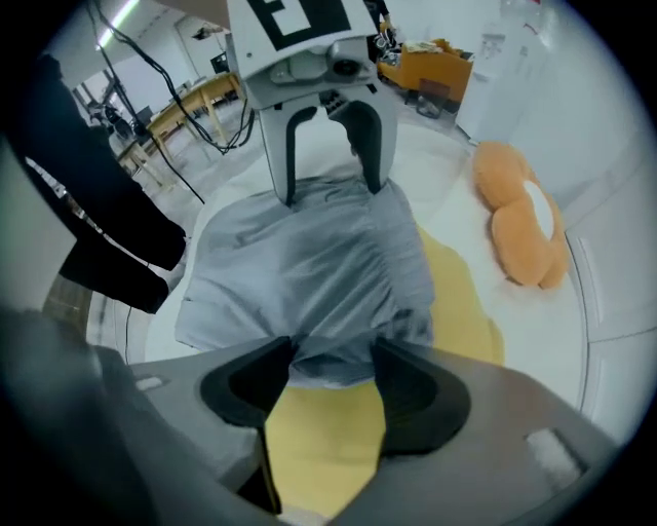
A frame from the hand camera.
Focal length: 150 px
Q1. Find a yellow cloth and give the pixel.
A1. (456, 308)

